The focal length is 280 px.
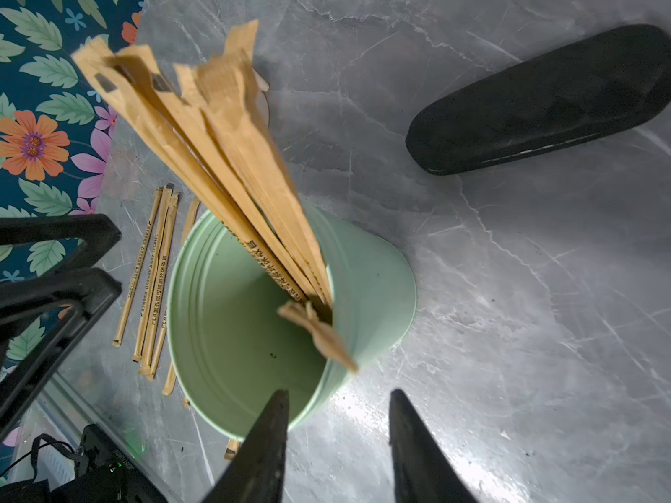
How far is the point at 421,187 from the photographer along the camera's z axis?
25.1 cm

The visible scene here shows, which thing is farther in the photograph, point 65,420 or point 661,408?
point 65,420

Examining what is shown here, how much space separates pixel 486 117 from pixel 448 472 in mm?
211

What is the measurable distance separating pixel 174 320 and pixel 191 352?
19mm

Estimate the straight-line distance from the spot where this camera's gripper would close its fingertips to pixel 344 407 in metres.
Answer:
0.190

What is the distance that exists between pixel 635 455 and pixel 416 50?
32.6cm

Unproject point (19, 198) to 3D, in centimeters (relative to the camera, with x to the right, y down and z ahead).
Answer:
(-53.1, -8.3, 46.0)

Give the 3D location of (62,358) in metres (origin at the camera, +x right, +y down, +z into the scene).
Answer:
(-0.111, 0.040, 0.113)

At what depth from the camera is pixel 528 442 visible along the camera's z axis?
0.206m

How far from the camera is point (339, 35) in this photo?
30.1cm

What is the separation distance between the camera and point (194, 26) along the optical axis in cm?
41.1

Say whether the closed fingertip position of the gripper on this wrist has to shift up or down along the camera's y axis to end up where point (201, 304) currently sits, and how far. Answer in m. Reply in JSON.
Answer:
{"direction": "up", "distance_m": 0.020}

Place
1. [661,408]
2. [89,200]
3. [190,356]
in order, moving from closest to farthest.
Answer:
1. [190,356]
2. [661,408]
3. [89,200]

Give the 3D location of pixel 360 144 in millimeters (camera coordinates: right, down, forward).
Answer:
(25, -99, 279)

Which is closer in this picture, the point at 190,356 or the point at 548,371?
the point at 190,356

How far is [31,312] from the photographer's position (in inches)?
3.95

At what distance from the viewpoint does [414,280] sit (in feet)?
0.809

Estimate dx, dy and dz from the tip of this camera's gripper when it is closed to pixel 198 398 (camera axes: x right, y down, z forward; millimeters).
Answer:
(-66, 19, 42)

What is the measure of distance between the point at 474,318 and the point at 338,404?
0.142 meters

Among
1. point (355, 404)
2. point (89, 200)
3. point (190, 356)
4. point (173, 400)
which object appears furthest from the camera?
point (89, 200)

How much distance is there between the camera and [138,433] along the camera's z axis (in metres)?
0.388

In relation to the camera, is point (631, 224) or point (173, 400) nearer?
point (631, 224)

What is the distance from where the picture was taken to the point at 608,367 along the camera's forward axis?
0.627 feet

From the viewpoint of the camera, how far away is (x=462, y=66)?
24.4 cm

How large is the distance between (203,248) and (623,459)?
285 millimetres

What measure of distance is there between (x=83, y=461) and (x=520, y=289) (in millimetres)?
592

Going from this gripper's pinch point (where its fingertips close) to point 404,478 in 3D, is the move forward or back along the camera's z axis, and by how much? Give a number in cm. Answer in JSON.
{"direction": "back", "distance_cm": 3.5}
